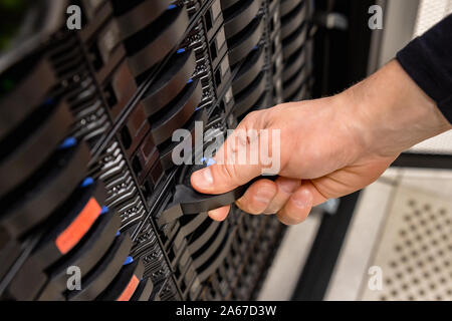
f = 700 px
Camera distance of the orange label at (78, 227)?
Answer:
I'd say 491 millimeters.
Camera-to-black plastic handle at (202, 200) range?
Answer:
The black plastic handle at (202, 200) sits about 595 millimeters away.
How far away does pixel (6, 0) sit from the point where this was shot?
Answer:
Pixel (6, 0) sits about 408 millimeters away.
What's the distance between pixel (157, 178) and the black plastic handle at (202, 200)?
Answer:
About 45 millimeters apart.
Along the viewing direction, how far away is pixel (11, 42)?
Answer:
The depth is 407 millimeters.
Roughly how far is the orange label at (78, 227) from pixel (11, 42) in the actual scene?
Answer:
That's roughly 145 millimeters.
